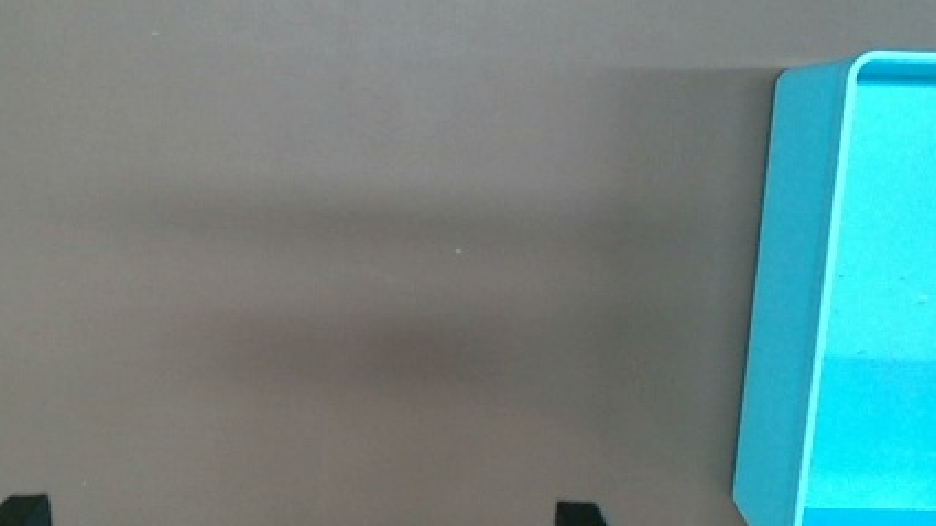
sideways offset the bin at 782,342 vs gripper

26.5 centimeters right

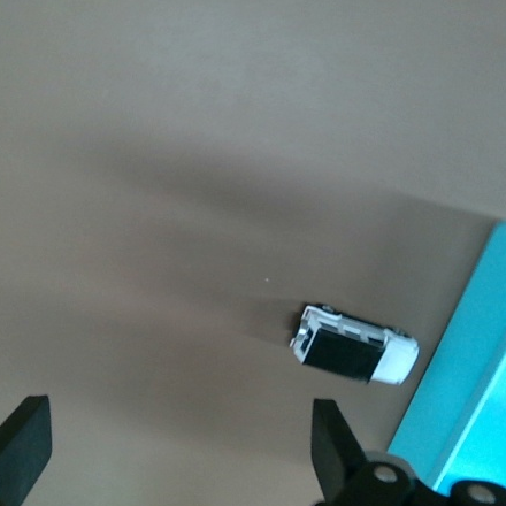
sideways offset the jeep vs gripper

14.5 centimeters right

